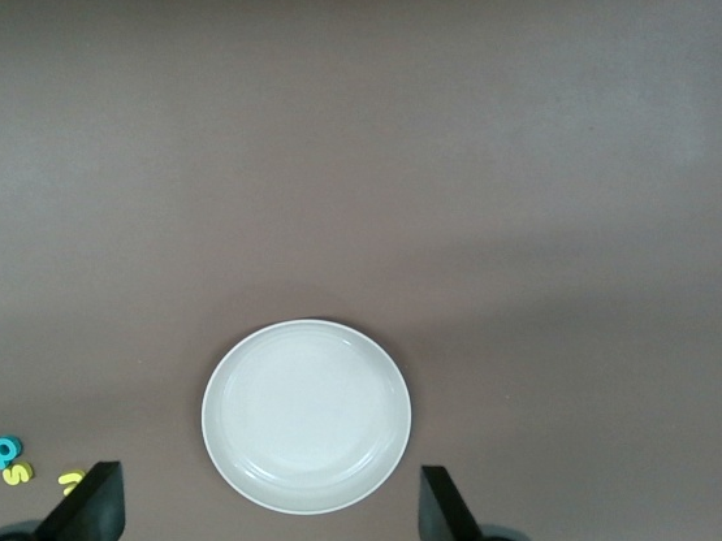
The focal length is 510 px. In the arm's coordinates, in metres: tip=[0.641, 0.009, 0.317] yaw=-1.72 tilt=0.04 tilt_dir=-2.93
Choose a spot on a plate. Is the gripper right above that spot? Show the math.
Plate: at (307, 405)
Where the gripper would land: (289, 303)
Gap right in the image: about 0.016 m
Gap up in the image: about -0.102 m
Image right, in the arm's axes = (cos(yaw), sin(yaw)) = (cos(-1.72), sin(-1.72)) = (-0.149, -0.989)
Image up, in the arm's axes = (-sin(yaw), cos(yaw)) = (0.989, -0.149)
Move = gap right * image right + gap up * image up = 0.016 * (-0.149, -0.989) + (-0.102) * (0.989, -0.149) = (-0.103, -0.001) m
Target = tip + move = (0.641, 0.009) + (-0.103, -0.001) = (0.538, 0.008) m
Distance to move = sqrt((-0.103)^2 + (-0.001)^2) = 0.103 m
Lined up (within 0.02 m)? 0.103 >= 0.02, so no
